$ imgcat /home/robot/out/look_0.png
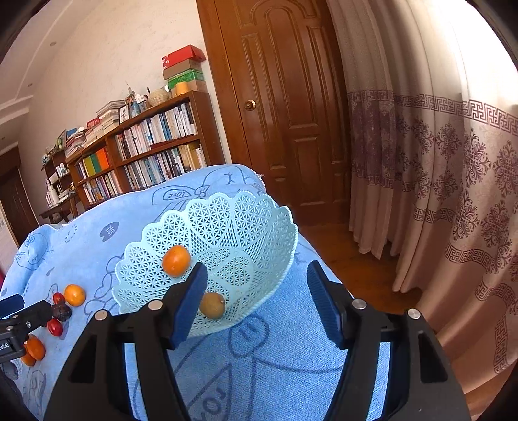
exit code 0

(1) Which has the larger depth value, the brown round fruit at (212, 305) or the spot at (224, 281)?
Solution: Probably the spot at (224, 281).
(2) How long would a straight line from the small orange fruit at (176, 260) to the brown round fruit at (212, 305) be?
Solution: Roughly 8.3 cm.
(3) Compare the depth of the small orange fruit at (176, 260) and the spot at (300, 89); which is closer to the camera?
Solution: The small orange fruit at (176, 260), it seems.
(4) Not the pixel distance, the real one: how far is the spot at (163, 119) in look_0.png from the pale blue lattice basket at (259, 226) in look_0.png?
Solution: Around 117.8 cm, point to point.
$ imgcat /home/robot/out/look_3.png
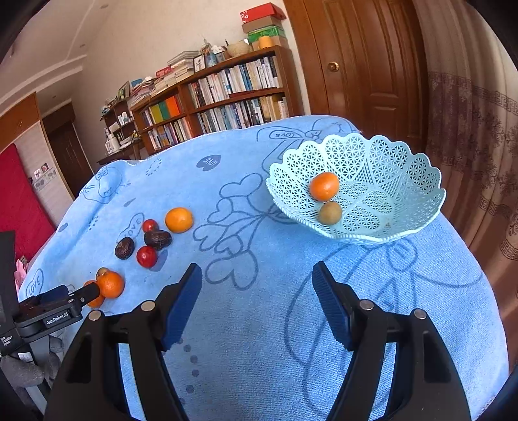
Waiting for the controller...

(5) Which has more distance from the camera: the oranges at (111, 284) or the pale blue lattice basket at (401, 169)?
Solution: That would be the pale blue lattice basket.
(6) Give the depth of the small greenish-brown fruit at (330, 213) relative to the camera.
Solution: Estimated at 21.0 cm.
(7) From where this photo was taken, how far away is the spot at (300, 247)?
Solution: Somewhere near 20.7 cm.
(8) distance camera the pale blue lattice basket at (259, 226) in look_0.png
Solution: Close to 25.4 cm.
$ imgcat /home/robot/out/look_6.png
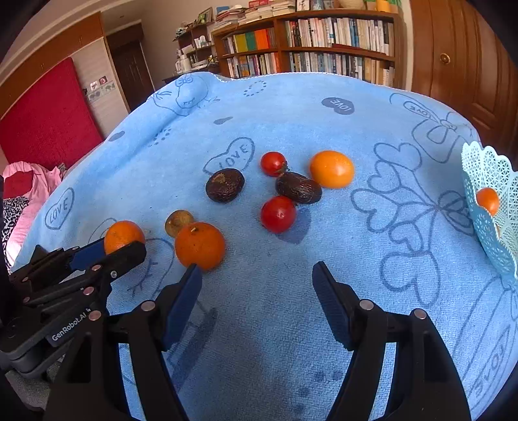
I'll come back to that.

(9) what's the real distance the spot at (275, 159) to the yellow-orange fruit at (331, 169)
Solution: Close to 5.8 cm.
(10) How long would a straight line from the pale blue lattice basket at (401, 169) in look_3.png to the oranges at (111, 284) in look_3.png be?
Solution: I'd say 41.7 cm.
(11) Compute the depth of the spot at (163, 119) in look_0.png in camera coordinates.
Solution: Looks like 106.4 cm.
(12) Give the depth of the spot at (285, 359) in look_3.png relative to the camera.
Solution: 12.2 cm from the camera.
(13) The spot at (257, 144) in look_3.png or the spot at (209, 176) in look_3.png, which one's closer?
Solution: The spot at (209, 176) in look_3.png is closer.
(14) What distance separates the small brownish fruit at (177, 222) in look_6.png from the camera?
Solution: Somewhere near 16.2 cm.
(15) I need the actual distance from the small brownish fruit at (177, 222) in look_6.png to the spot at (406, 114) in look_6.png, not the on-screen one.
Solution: About 41.7 cm.
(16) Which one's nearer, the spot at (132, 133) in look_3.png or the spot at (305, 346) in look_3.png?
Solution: The spot at (305, 346) in look_3.png, by the look of it.
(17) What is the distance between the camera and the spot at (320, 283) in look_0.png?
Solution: I'd estimate 9.3 cm.
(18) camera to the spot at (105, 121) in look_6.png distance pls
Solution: Approximately 232.0 cm.
